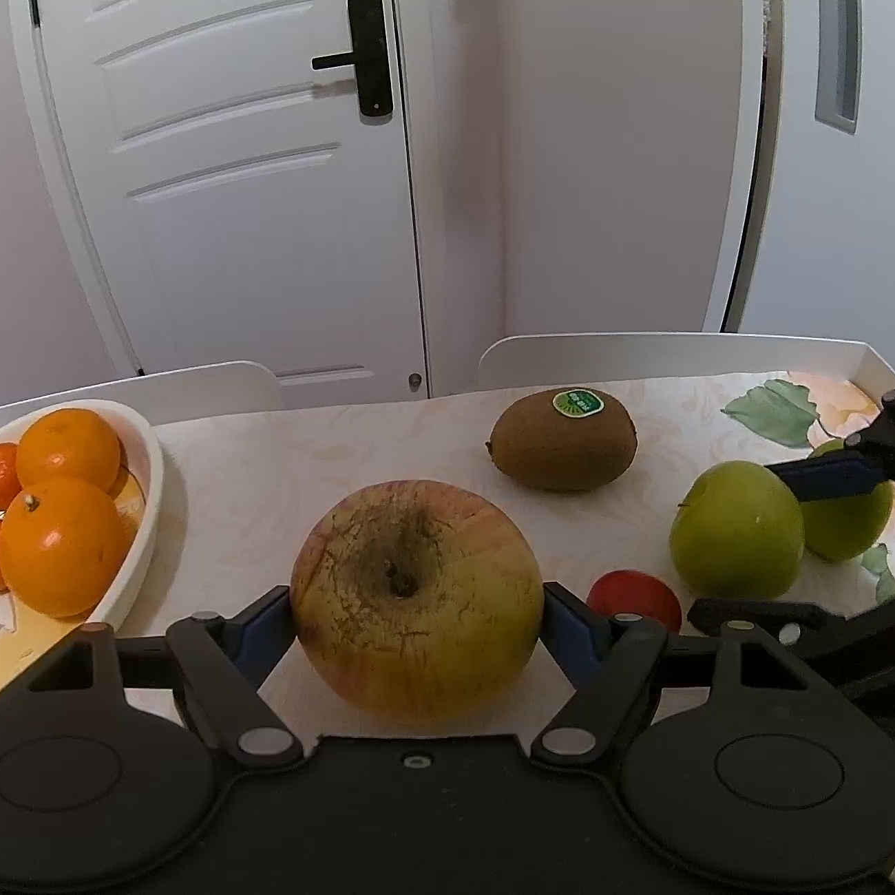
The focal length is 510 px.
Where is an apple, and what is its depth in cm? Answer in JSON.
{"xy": [415, 585], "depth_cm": 12.2}
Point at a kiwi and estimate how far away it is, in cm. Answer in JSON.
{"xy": [545, 449], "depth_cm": 20.5}
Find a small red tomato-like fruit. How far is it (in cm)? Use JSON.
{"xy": [617, 591], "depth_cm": 15.8}
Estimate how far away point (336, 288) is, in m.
1.10
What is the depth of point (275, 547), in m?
0.21
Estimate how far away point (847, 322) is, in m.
0.31
